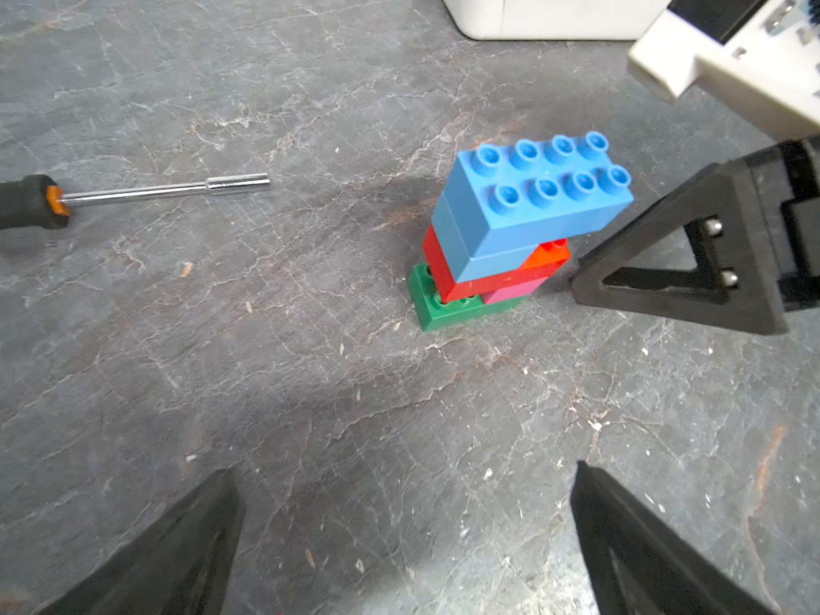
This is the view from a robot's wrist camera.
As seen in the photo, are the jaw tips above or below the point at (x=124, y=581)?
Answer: Above.
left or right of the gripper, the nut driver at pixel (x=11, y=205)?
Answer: Left.
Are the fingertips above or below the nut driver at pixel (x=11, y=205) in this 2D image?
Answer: Below.
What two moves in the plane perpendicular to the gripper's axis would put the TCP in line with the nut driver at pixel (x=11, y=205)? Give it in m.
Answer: Left 0.177 meters, then up 0.054 meters.
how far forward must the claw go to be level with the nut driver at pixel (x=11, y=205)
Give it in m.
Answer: 0.095 meters.
